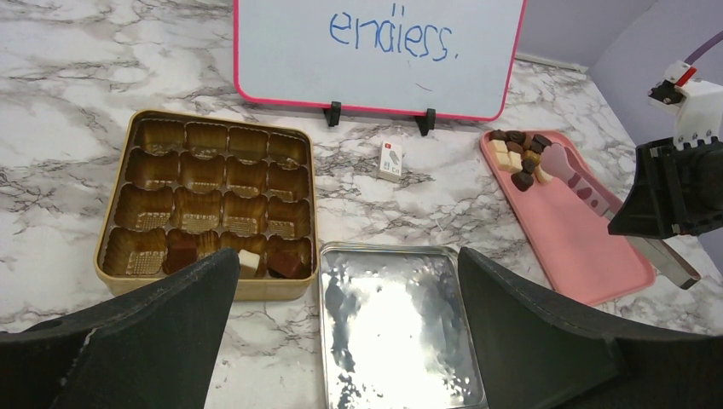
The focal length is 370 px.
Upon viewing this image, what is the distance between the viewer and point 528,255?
1.719 feet

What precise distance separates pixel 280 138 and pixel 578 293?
45.5cm

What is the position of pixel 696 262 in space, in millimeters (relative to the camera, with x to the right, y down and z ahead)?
(595, 95, 656)

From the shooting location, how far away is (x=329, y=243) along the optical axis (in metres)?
0.417

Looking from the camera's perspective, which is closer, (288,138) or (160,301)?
(160,301)

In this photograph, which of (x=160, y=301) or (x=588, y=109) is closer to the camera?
(x=160, y=301)

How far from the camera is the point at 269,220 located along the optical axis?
1.315 ft

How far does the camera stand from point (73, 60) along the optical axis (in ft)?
1.417

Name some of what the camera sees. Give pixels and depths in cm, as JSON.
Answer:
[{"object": "gold tin", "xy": [209, 204], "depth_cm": 37.2}, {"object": "pink tray", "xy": [588, 247], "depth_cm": 57.2}]

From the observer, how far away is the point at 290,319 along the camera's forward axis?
36.9 cm

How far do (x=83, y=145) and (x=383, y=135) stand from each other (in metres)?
0.363

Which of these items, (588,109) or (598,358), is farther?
(588,109)

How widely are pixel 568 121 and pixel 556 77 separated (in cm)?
14.6

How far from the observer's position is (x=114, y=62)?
0.450 meters

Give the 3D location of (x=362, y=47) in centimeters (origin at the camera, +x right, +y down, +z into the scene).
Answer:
(-0.3, -21.6, 49.1)

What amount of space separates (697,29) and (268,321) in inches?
37.73

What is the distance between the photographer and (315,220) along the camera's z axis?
1.210 feet

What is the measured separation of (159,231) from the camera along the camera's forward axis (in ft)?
1.069
